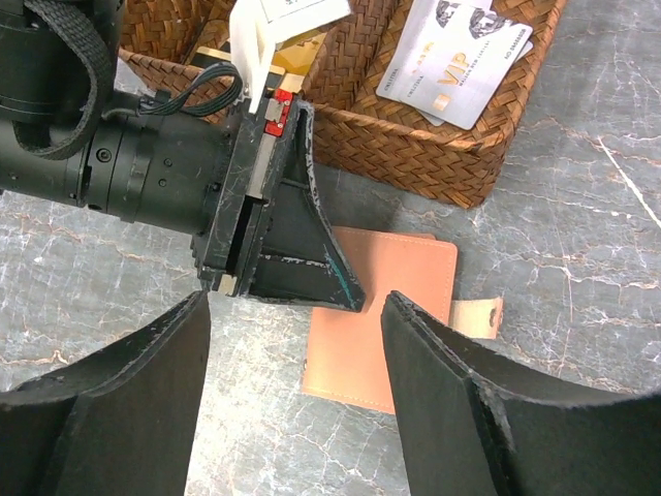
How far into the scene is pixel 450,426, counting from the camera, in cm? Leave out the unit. 8.4
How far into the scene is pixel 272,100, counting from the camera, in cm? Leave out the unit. 19.1
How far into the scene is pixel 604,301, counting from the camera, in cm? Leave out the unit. 26.1
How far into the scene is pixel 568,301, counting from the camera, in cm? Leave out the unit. 26.5
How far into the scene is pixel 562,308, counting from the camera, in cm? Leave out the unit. 26.4
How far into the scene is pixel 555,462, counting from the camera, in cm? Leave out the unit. 5.6
